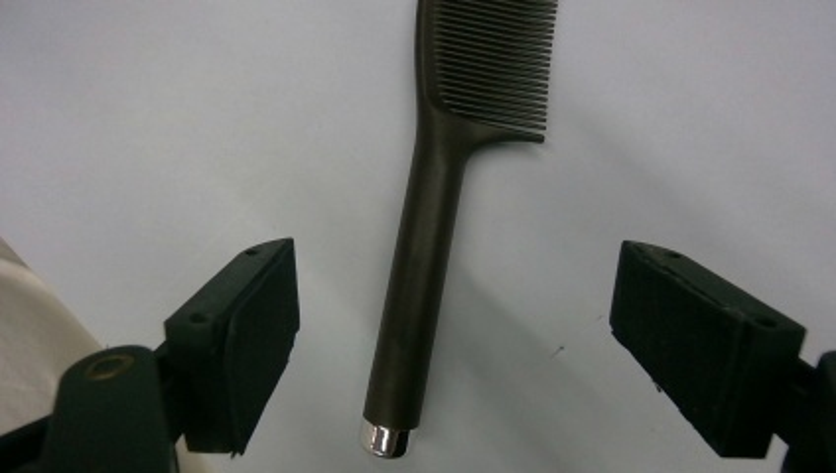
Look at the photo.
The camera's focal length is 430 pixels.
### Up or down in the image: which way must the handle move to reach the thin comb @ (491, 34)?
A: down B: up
B

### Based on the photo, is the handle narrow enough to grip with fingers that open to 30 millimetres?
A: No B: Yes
B

